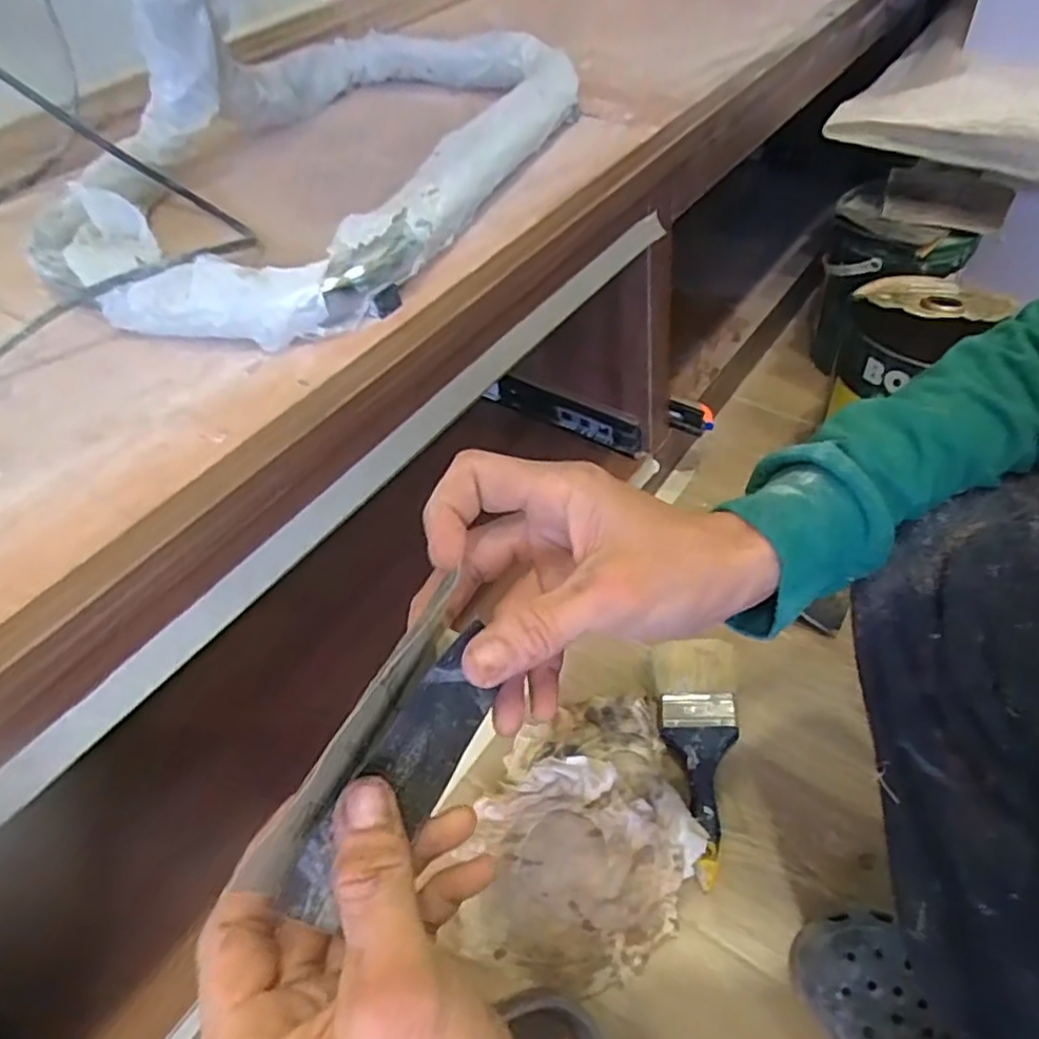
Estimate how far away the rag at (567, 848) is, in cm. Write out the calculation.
Edge pixels: (582, 702), (582, 1000)
Actual size ≈ 25.1 cm
Size in pixels = 1000 - 702 = 298 px
Focal length ≈ 670 px
Depth = focal length * actual size / size in pixels = 670 * 25.1 / 298 = 56.4 cm
